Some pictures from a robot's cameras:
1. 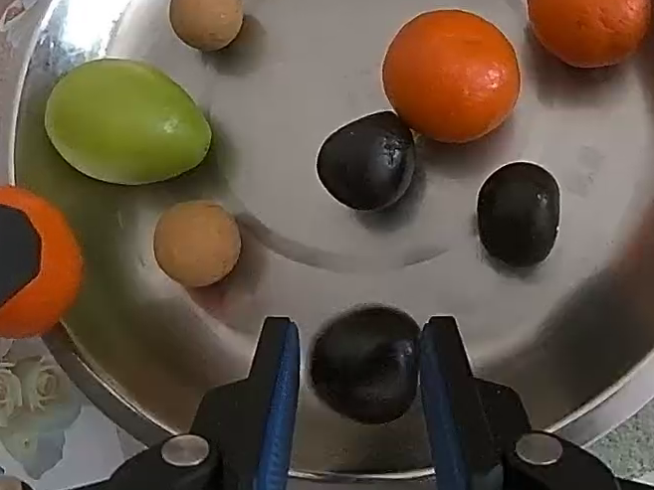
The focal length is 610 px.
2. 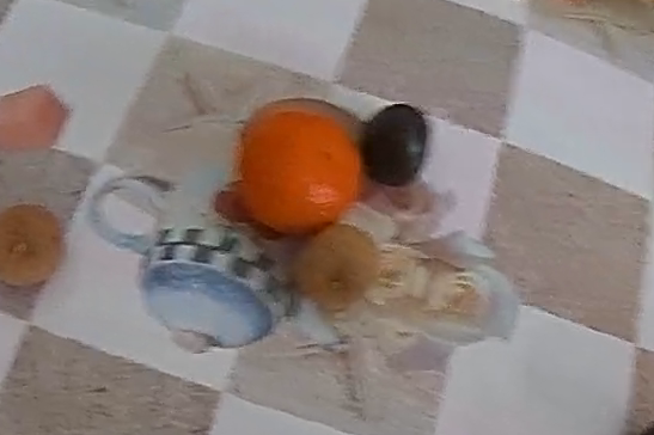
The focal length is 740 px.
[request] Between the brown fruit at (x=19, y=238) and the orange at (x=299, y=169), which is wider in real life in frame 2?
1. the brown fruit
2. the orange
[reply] 2. the orange
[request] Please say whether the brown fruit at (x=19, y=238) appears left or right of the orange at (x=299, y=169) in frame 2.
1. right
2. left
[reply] 2. left
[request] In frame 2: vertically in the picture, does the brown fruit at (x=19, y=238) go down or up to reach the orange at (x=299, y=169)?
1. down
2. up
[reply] 2. up
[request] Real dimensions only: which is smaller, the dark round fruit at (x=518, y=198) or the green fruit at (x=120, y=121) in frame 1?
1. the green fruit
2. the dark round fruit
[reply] 2. the dark round fruit
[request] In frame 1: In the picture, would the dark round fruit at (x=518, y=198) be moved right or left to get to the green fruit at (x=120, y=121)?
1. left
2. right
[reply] 1. left
